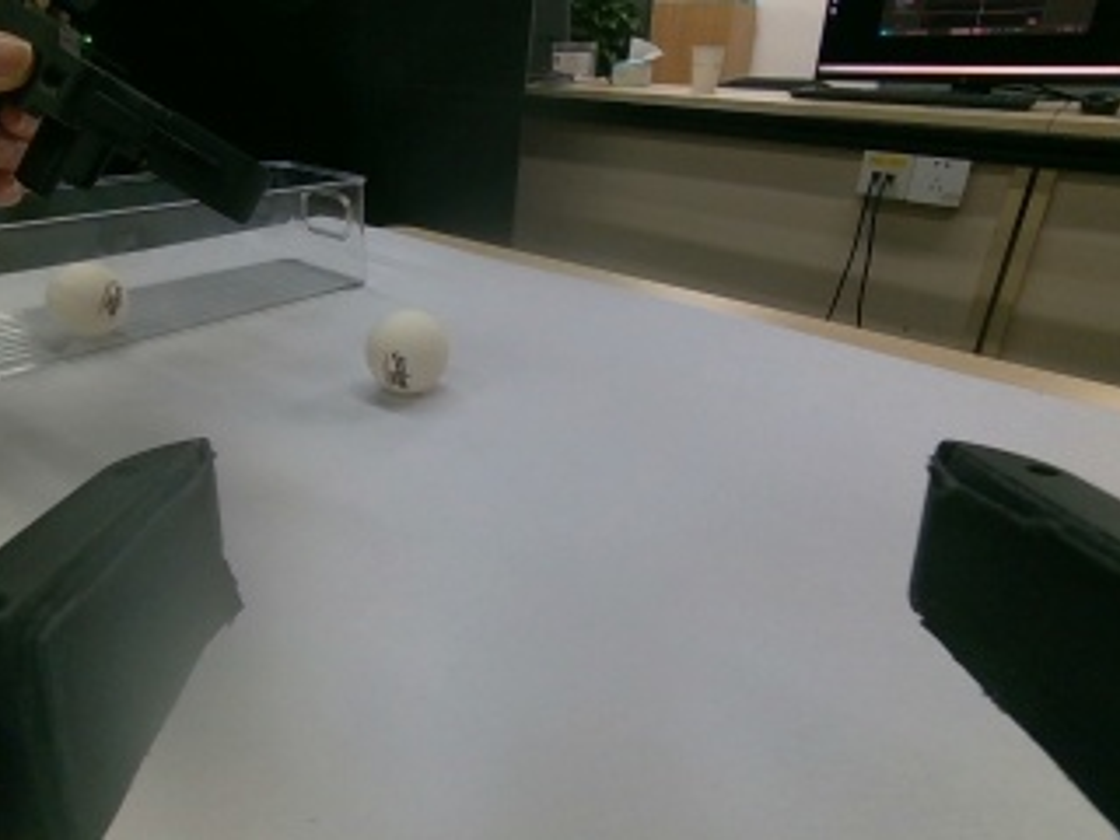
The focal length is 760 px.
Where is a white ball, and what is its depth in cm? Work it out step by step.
Pixel: (407, 341)
Endpoints: (407, 313), (407, 393)
Size in pixels = 393 - 313 = 80 px
Actual size ≈ 3.7 cm
Depth = focal length * actual size / size in pixels = 760 * 3.7 / 80 = 35.1 cm
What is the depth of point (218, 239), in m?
0.43
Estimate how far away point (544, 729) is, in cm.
18.8
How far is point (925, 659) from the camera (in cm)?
21.2
